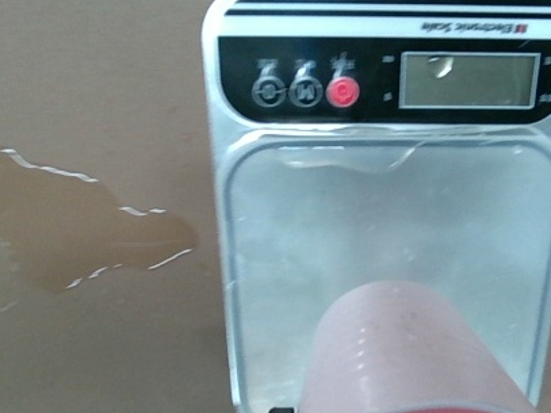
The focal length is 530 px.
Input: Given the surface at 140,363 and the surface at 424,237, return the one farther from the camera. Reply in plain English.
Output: Comparing the surface at 140,363 with the surface at 424,237, the object at greater depth is the surface at 140,363.
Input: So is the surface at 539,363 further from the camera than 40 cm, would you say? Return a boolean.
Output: False
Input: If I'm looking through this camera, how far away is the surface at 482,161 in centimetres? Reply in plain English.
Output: Seen from the camera, the surface at 482,161 lies at a depth of 20.0 cm.
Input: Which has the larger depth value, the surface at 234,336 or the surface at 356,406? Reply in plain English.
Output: Between the surface at 234,336 and the surface at 356,406, the object deeper in the scene is the surface at 234,336.
